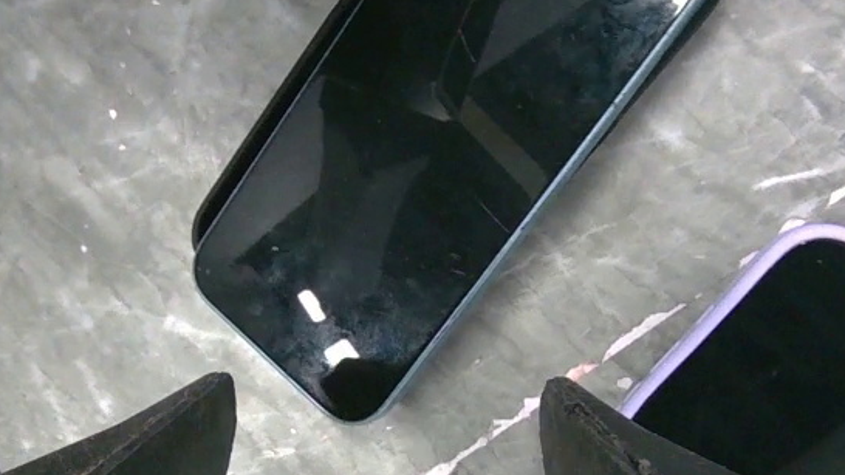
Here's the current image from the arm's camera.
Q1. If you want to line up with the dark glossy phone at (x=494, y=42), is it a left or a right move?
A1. Going by the photo, right.

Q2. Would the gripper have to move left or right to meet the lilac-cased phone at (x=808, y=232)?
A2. Hmm, right.

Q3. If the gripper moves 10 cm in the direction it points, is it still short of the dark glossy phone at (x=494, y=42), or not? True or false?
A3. false

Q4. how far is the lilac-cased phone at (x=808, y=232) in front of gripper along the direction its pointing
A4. About 1.2 in, forward only.

